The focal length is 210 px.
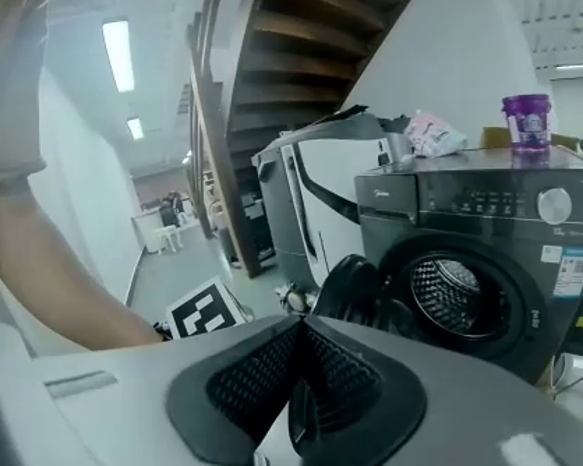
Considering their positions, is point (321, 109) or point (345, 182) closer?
point (345, 182)

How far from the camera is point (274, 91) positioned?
148.0 cm

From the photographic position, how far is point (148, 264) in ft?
9.883

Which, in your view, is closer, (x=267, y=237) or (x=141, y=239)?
(x=267, y=237)

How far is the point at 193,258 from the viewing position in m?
2.836

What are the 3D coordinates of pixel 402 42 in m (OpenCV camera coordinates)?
(0.894, -1.542, 1.184)

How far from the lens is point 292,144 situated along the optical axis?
898mm

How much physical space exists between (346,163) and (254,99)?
1083 mm

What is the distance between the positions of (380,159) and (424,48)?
4.191 feet

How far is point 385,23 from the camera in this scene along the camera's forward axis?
1145 mm

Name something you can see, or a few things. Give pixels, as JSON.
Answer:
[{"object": "purple tub", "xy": [527, 123]}]

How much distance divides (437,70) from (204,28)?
1820 millimetres

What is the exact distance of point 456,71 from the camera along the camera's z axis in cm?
102.2

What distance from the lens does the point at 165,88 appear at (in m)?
2.429

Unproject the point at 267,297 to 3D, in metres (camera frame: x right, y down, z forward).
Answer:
(-0.191, 0.503, 1.611)

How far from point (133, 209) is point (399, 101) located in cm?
448.8

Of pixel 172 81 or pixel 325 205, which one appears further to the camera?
pixel 172 81

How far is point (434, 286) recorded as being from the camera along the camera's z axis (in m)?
0.777
